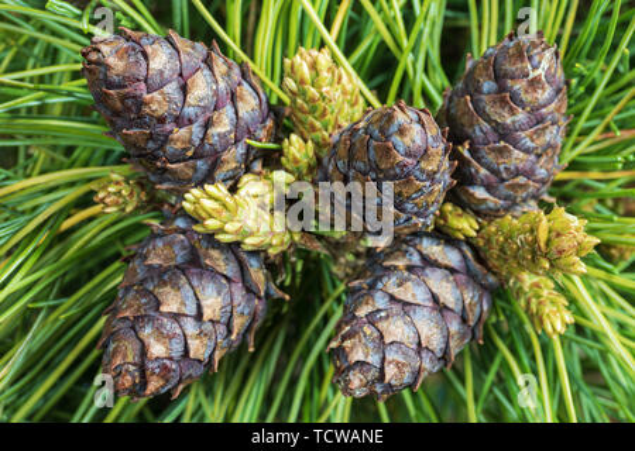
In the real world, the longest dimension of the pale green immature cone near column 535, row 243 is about 2.8 centimetres.
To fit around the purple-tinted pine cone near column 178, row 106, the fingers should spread 3.1 centimetres.
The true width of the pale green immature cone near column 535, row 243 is 1.4 centimetres.
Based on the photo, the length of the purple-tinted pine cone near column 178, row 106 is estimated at 4.5 centimetres.
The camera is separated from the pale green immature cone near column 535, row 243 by 16.4 centimetres.
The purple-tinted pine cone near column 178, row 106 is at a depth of 15.7 centimetres.
